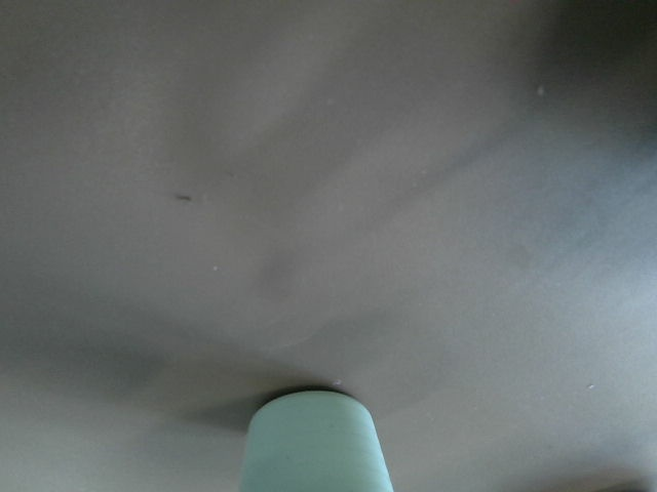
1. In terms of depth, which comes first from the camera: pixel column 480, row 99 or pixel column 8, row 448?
pixel column 480, row 99
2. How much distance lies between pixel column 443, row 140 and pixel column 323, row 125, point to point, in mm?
approx. 34mm
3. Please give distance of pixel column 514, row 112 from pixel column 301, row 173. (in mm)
approx. 61mm
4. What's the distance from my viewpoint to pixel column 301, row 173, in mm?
approx. 136mm
